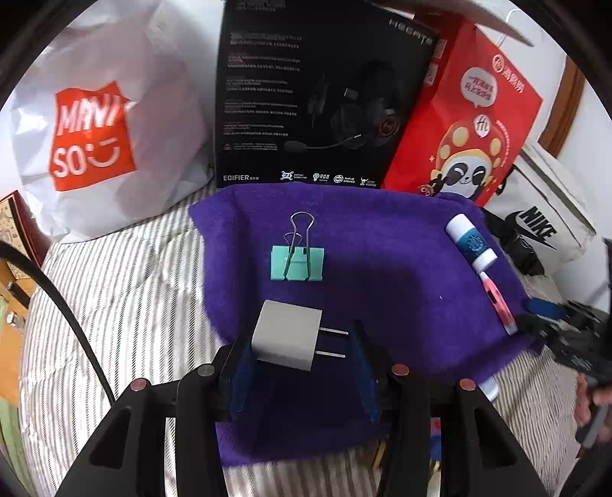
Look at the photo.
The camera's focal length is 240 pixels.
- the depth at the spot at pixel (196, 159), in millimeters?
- 210 mm
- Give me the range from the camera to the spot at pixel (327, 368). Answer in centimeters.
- 15.0 cm
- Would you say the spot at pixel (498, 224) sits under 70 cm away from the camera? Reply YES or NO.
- YES
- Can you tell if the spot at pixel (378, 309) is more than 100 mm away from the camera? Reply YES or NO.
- YES
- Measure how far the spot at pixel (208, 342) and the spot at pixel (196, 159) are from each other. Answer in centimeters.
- 18.2 cm
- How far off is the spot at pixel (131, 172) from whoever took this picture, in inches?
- 5.4 in
